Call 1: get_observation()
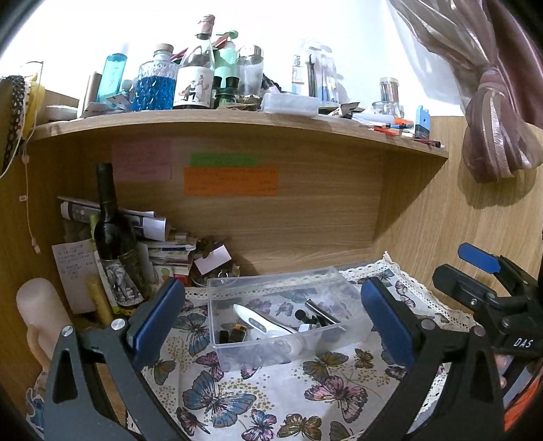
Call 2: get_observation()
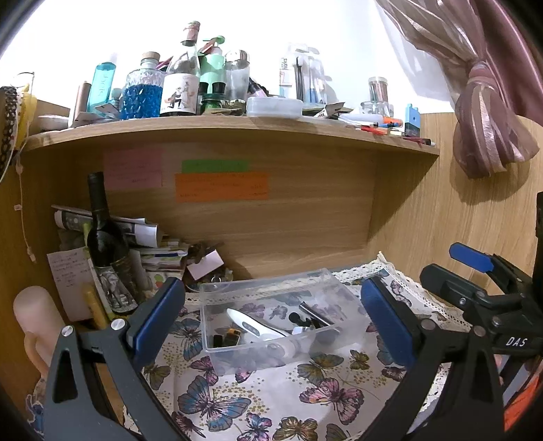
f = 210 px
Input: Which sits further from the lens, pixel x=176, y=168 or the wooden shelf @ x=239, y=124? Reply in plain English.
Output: The more distant is pixel x=176, y=168.
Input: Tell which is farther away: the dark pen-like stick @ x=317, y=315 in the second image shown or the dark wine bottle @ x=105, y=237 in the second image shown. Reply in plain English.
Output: The more distant is the dark pen-like stick.
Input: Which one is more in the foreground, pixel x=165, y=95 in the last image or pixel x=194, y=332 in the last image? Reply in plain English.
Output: Pixel x=165, y=95 in the last image is nearer.
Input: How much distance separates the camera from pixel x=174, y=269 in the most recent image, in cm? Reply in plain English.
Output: It's about 36.1cm away.
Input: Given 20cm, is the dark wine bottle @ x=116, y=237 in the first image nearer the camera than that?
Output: no
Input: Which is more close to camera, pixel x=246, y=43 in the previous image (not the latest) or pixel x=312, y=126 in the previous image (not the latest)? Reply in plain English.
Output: Pixel x=312, y=126 in the previous image (not the latest).
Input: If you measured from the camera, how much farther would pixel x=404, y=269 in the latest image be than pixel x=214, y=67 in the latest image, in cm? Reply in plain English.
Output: It's 15.5cm farther away.
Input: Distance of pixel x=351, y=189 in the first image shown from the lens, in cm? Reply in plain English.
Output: 53.5cm.
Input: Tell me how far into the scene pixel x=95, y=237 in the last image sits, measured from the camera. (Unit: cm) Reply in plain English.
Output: 23.4cm, roughly.
